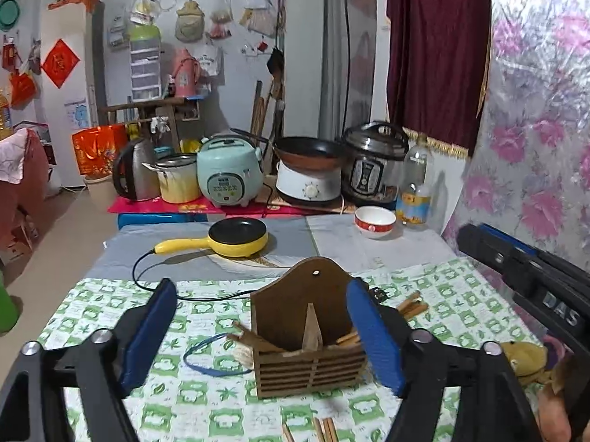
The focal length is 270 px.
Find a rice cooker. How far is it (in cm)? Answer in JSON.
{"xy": [229, 172], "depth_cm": 79.9}
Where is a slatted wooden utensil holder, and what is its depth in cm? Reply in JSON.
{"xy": [319, 281], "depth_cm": 29.2}
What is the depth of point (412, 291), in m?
0.485
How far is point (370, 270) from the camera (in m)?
0.555
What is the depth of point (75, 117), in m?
1.781
